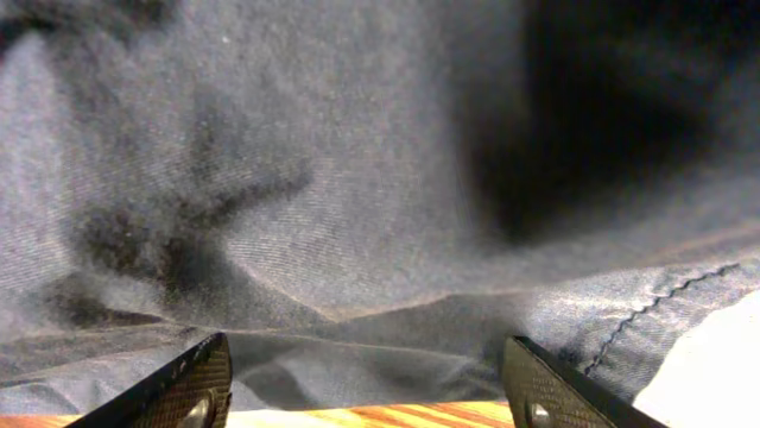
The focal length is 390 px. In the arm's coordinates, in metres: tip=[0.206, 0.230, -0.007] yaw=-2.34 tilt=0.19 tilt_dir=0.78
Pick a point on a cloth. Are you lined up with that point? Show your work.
Cloth: at (531, 149)
Spot straight below the gripper: (381, 331)
Error right in the picture ~ 0.029 m
Error up in the picture ~ 0.052 m
Picture right, in the arm's axes = (cos(yaw), sin(yaw)) = (cos(-2.34), sin(-2.34)) = (-0.696, -0.718)
Picture up, in the arm's axes = (-sin(yaw), cos(yaw)) = (0.718, -0.696)
Move = error right * picture right + error up * picture up = 0.029 * (-0.696, -0.718) + 0.052 * (0.718, -0.696) = (0.017, -0.057) m
New position = tip + move = (0.206, 0.230) + (0.017, -0.057) = (0.223, 0.173) m
Distance to move = sqrt(0.017**2 + (-0.057)**2) = 0.059 m
Lined up (within 0.02 m)? 0.059 >= 0.02, so no
